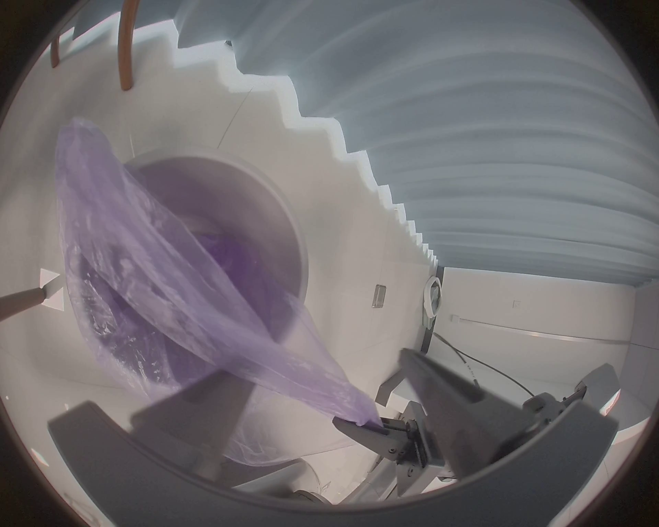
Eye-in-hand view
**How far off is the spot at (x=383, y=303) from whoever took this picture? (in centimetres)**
89.2 cm

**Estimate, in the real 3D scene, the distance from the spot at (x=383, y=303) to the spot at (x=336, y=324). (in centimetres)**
36.5 cm

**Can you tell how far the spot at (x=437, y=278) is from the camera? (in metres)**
1.569 m

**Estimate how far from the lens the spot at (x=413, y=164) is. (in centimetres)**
60.7 cm

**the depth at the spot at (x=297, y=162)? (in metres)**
0.472 m

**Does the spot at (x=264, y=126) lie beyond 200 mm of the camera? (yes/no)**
yes

